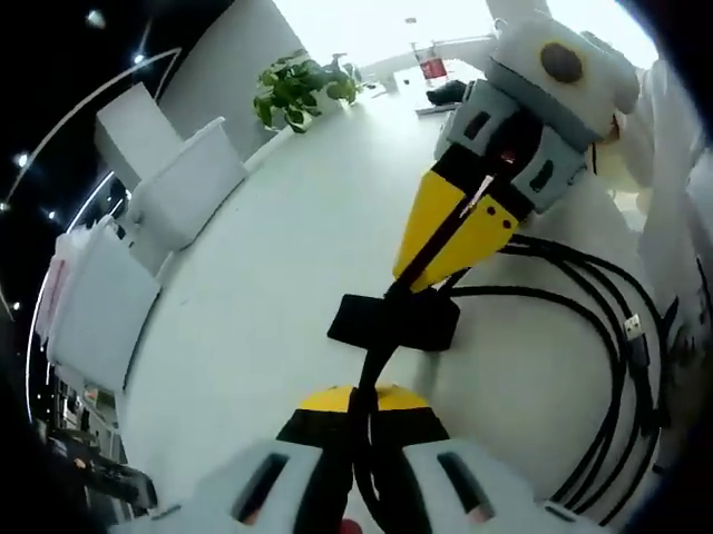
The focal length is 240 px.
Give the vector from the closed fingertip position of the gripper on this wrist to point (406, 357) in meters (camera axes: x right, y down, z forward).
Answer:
(0.027, 0.000, 0.005)

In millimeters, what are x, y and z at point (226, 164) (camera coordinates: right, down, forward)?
(-439, -341, 599)

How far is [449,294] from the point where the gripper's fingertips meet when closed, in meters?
0.068

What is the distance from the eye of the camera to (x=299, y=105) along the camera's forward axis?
0.674 metres

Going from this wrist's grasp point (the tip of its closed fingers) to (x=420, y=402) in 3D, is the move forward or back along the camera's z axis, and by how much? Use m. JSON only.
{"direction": "back", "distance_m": 0.042}

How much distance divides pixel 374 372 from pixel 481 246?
0.244 ft

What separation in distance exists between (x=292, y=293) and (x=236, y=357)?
3.38 inches

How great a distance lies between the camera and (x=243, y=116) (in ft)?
7.414

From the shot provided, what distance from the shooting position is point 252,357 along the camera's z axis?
18.0 centimetres

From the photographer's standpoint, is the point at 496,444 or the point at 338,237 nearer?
the point at 496,444

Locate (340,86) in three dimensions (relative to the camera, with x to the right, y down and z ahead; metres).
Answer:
(-0.085, -0.658, 0.642)

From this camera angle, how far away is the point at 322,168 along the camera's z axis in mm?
374

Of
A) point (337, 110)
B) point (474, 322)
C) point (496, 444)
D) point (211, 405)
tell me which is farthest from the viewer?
point (337, 110)

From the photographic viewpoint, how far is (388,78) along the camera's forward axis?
663mm

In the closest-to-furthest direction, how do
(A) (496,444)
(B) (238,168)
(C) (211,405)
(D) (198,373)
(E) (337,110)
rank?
1. (A) (496,444)
2. (C) (211,405)
3. (D) (198,373)
4. (B) (238,168)
5. (E) (337,110)

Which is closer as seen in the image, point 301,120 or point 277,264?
point 277,264

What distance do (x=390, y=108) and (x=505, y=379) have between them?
0.606m

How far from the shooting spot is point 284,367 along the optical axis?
16.1 centimetres

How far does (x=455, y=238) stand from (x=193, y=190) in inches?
27.42

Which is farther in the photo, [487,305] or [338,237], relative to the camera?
[338,237]

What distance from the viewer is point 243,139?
257.0 cm

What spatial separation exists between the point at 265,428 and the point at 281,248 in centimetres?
19.7

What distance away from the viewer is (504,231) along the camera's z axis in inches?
3.41

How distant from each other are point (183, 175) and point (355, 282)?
24.59 inches

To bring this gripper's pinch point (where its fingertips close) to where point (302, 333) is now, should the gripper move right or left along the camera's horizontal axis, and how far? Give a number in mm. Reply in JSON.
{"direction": "left", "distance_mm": 46}

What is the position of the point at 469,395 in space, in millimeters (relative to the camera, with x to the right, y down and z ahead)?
(55, 65, 100)

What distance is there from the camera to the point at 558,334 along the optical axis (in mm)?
93
